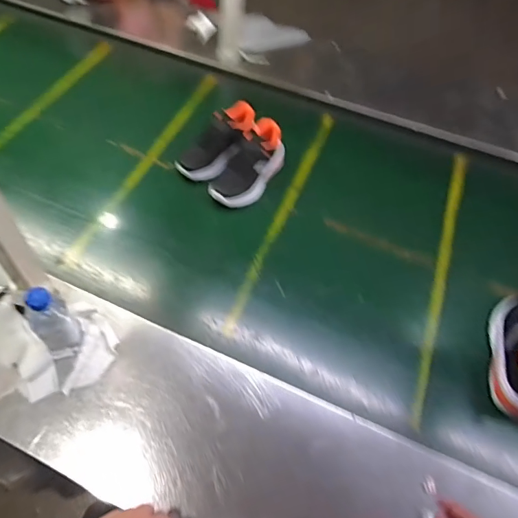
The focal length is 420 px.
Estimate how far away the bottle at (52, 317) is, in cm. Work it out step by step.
Opposite edges: (27, 289), (76, 352)
Actual size ≈ 12.4 cm
Apparent size = √((76 − 27)² + (352 − 289)²) = 80 px
Distance = focal length × actual size / apparent size = 420 × 12.4 / 80 = 65.1 cm
